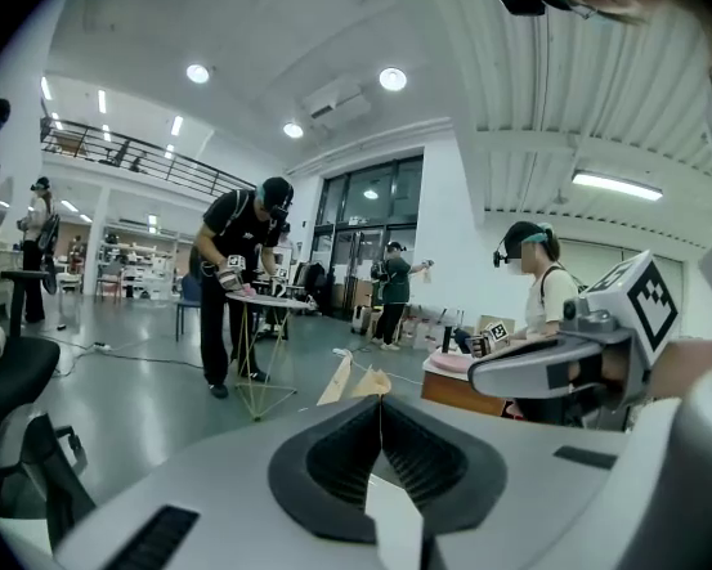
Input: By what amount is the spot at pixel [491, 254] deeper than the spot at pixel [475, 140]? Tell me briefly.
Output: 1.53 meters behind.
Input: Are the camera and the spot at pixel [480, 232] less than 2.2 meters apart?
Output: No
Input: I need to know if the spot at pixel [511, 173] is closer than 5 meters to the camera.
Output: Yes
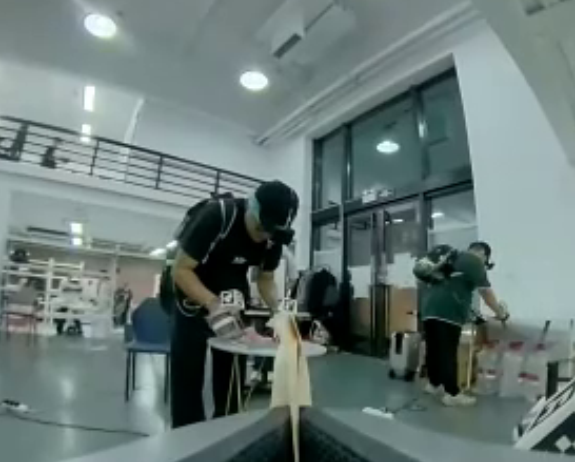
Input: By what amount is the spot at pixel [491, 91] deeper than the spot at pixel [546, 178]? Tell me briefly.
Output: 0.57 meters behind.
Input: Are the camera and the spot at pixel [272, 114] less than 4.2 meters apart?
Output: No
Input: I need to know if the spot at pixel [7, 262] is closer than 8 meters to the camera.
Output: Yes
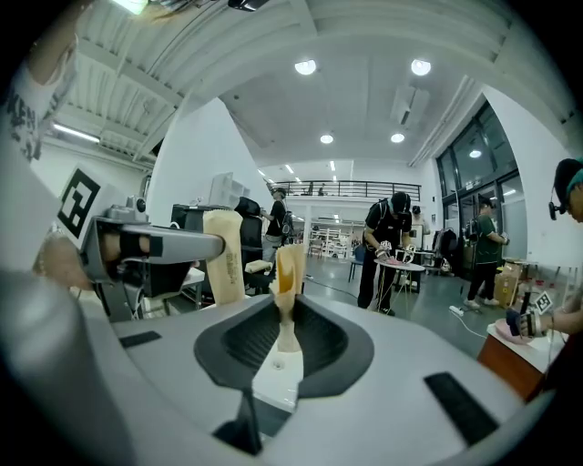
Input: Are the camera and the spot at pixel [224, 183] less than 2 meters apart?
Output: No
Input: I need to know if the spot at pixel [299, 116] is closer than 11 meters to the camera.
Output: Yes
